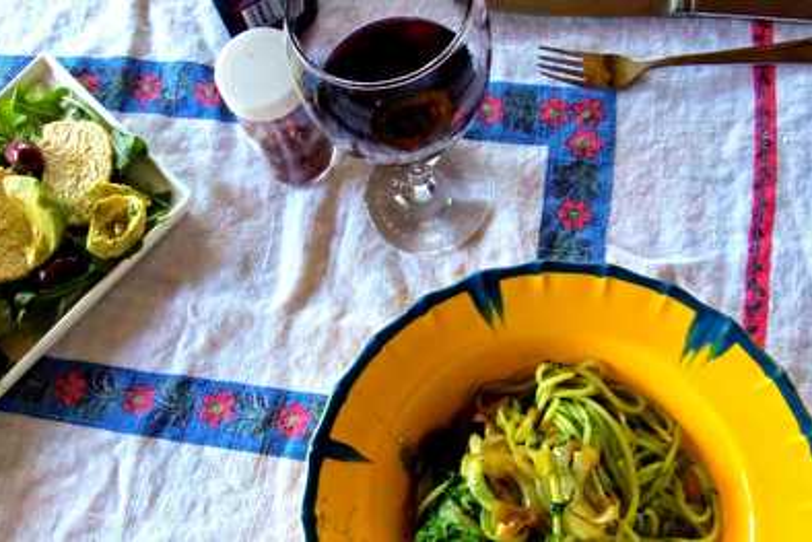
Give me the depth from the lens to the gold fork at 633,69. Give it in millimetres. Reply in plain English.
The distance from the camera to the gold fork at 633,69 is 813 mm.
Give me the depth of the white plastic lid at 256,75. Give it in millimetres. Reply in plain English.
The distance from the camera to the white plastic lid at 256,75 is 807 mm.
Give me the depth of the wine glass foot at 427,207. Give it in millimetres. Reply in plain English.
The distance from the camera to the wine glass foot at 427,207 is 819 mm.
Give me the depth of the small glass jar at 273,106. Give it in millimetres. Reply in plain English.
The distance from the camera to the small glass jar at 273,106 is 800 mm.
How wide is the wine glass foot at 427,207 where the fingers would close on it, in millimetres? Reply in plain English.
The wine glass foot at 427,207 measures 67 mm across.
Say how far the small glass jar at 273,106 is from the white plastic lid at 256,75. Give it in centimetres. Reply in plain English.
Straight-line distance, the small glass jar at 273,106 to the white plastic lid at 256,75: 2.1 cm.
